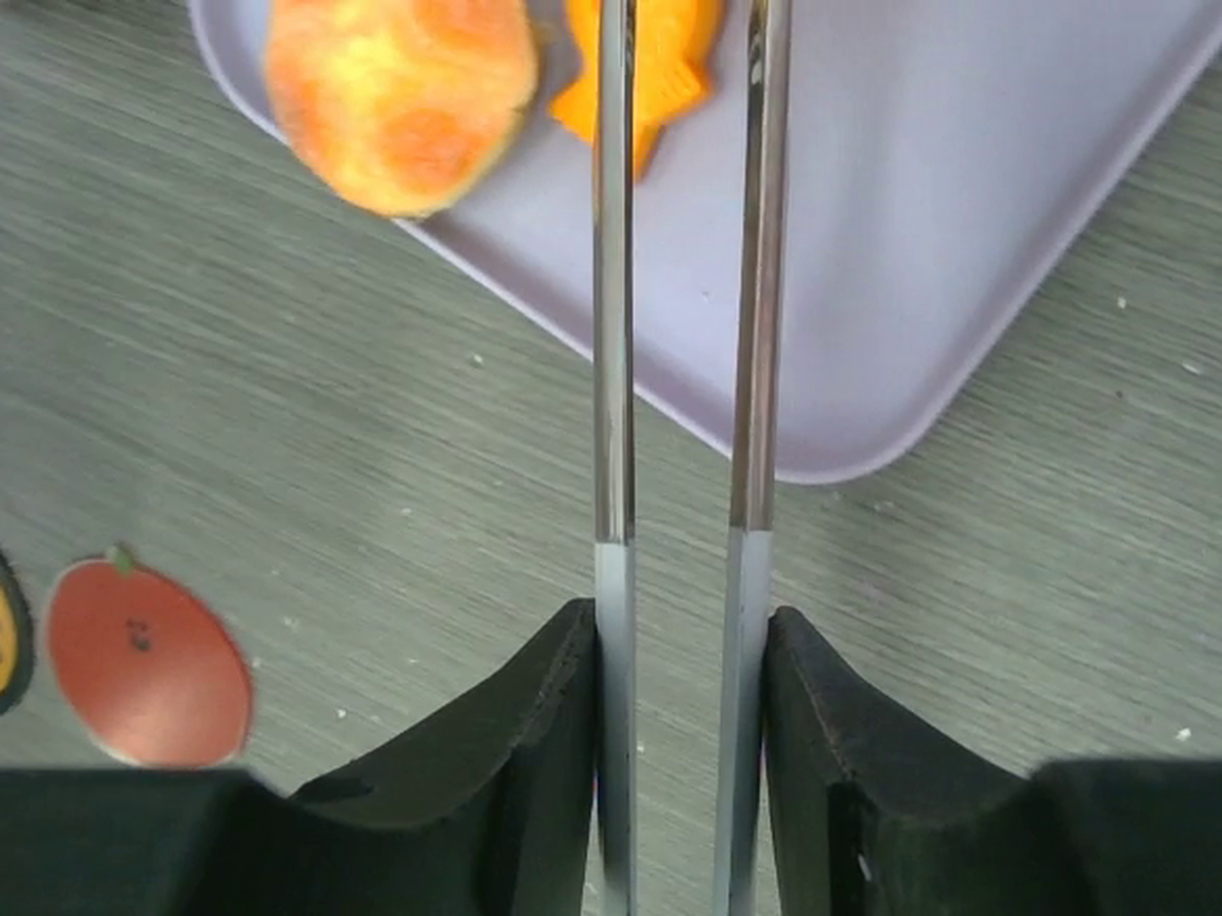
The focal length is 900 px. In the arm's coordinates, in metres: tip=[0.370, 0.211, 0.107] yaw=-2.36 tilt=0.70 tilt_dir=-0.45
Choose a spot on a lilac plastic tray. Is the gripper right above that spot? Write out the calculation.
Lilac plastic tray: pixel (991, 250)
Spot straight below the gripper: (778, 506)
Error right in the picture ≈ 0.049 m
Error up in the picture ≈ 0.063 m
Picture right, in the arm's axes = (cos(yaw), sin(yaw)) = (cos(-2.36), sin(-2.36)) = (-0.710, -0.704)
Picture up, in the arm's axes = (-sin(yaw), cos(yaw)) = (0.704, -0.710)
Move = error right × picture right + error up × picture up = 0.049 × (-0.710, -0.704) + 0.063 × (0.704, -0.710) = (0.010, -0.079) m
Goal = tip + move = (0.370, 0.211) + (0.010, -0.079) = (0.380, 0.132) m
Distance to move = √(0.010² + (-0.079)²) = 0.080 m
Lined up (within 0.02 m)? 0.080 ≥ 0.02, so no
